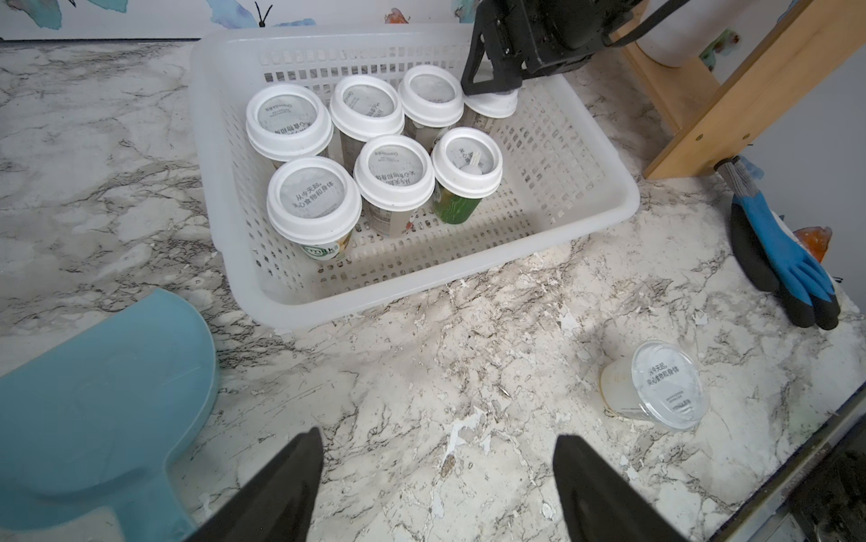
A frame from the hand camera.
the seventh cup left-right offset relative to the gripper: 59 mm right
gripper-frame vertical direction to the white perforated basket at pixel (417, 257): down
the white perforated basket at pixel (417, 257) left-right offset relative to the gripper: 21 mm left
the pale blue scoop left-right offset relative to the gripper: 256 mm left
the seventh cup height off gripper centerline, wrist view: 94 mm up
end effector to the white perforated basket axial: 242 mm
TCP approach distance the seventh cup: 297 mm
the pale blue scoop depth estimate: 225 mm
